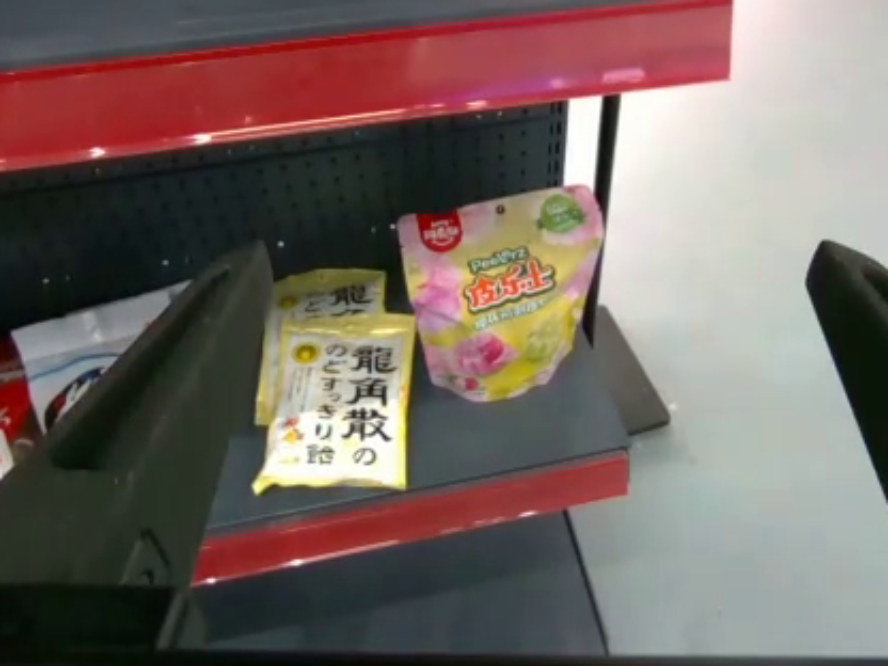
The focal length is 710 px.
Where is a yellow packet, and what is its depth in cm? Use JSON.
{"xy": [340, 427], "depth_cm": 62.8}
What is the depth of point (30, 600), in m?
0.063
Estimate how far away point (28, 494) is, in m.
0.074
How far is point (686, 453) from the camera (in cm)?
120.2
